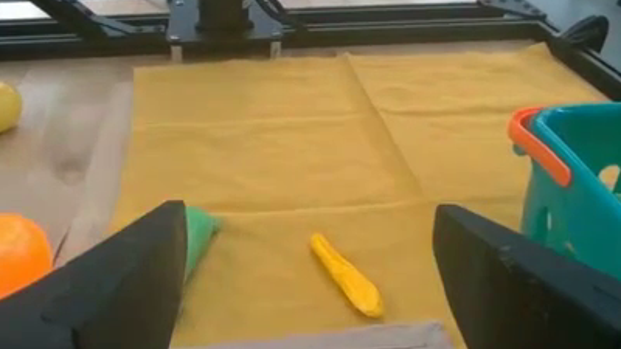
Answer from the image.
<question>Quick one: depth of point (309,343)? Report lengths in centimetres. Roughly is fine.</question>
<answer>Roughly 27 centimetres.</answer>
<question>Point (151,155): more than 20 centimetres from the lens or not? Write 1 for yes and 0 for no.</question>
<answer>1</answer>
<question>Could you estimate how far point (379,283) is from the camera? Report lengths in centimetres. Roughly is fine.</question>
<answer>Roughly 31 centimetres from the viewpoint.</answer>
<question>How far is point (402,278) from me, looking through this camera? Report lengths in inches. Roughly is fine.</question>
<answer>12 inches from the camera.</answer>
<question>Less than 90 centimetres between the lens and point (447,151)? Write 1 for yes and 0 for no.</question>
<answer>1</answer>
